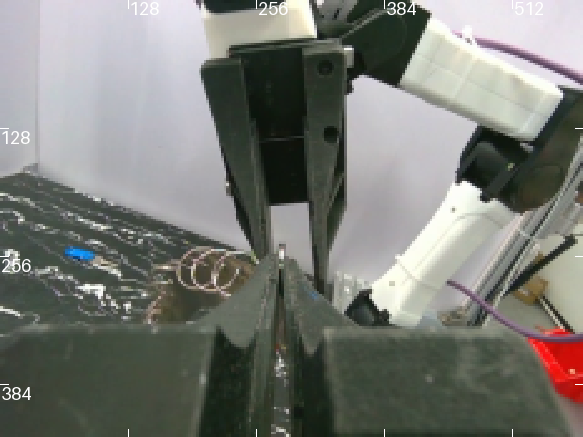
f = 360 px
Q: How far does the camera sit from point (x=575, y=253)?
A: 259.8 cm
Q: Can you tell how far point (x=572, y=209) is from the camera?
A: 64.2 cm
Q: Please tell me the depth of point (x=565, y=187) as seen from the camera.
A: 62.0 cm
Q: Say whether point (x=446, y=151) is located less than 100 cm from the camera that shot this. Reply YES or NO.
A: YES
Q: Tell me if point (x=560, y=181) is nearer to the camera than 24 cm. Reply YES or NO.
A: NO
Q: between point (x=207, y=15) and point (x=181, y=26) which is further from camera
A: Point (x=181, y=26)
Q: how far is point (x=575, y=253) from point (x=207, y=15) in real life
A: 327.7 cm
